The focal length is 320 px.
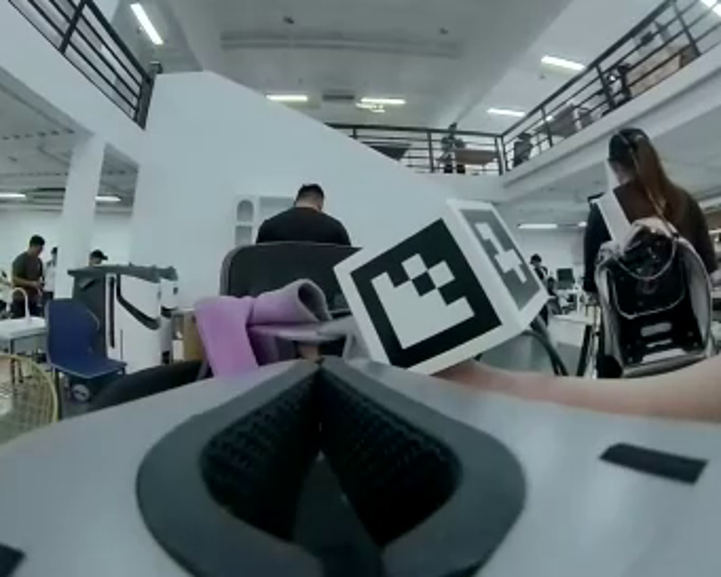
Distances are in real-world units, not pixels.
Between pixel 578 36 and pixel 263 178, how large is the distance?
6.277 m

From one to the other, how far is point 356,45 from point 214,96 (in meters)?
3.789

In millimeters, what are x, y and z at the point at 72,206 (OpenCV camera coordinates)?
(-2590, -614, 2134)

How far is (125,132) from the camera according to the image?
2568 mm

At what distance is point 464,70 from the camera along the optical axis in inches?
229.57

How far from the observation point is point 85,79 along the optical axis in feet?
5.754

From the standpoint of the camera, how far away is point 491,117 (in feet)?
24.157

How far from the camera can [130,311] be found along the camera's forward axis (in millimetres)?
2077

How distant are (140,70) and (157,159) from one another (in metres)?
1.277

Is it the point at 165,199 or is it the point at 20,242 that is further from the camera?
the point at 20,242

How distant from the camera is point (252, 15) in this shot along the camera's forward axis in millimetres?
4218

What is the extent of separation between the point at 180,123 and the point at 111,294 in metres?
2.260

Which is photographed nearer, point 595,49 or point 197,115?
point 197,115

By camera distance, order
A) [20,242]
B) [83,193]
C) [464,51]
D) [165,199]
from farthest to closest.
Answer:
[464,51], [20,242], [165,199], [83,193]

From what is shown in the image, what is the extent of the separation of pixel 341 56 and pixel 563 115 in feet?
14.741

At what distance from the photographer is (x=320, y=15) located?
4374 mm

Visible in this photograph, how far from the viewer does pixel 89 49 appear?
1840 mm

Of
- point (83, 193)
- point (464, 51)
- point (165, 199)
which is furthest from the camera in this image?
point (464, 51)

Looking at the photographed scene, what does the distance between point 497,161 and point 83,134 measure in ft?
20.461

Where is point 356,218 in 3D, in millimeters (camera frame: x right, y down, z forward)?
(-38, -729, 3306)

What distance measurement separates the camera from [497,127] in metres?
7.744

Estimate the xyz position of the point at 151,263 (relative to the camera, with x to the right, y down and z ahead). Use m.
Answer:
(-2.228, -0.186, 2.993)

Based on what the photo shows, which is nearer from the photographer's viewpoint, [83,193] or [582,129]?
[83,193]
